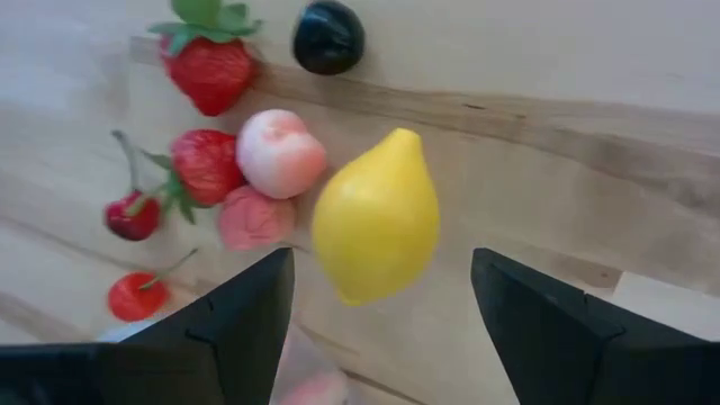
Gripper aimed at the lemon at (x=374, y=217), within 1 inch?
yes

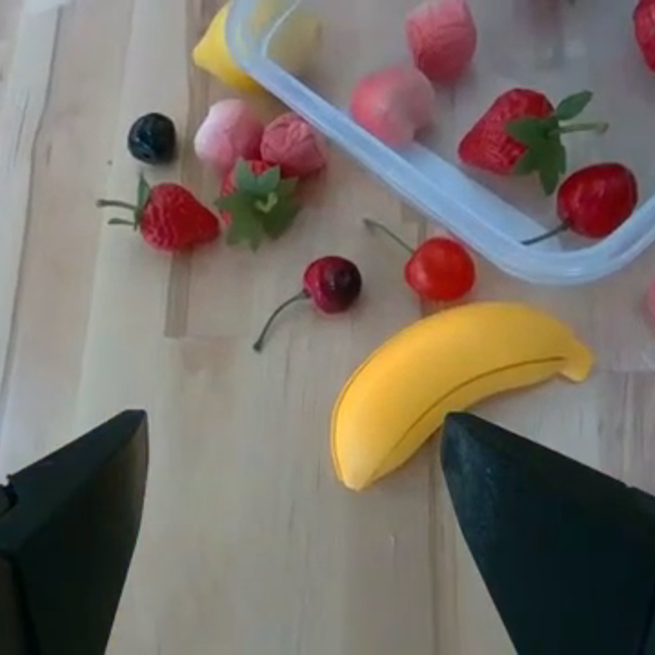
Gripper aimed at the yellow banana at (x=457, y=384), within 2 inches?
no

